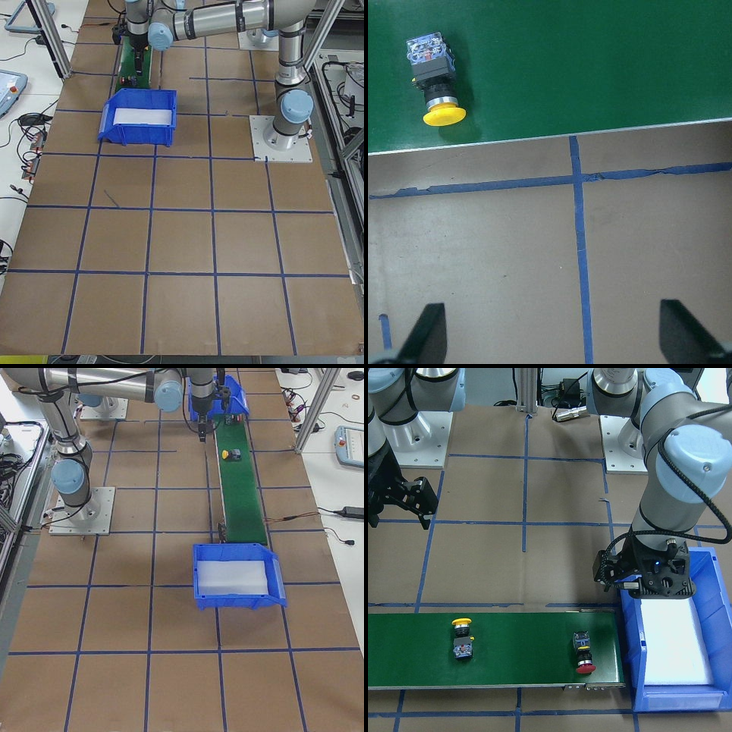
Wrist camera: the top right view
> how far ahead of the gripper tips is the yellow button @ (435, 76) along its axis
Around 0.165 m
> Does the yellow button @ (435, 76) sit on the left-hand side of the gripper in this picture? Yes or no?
Yes
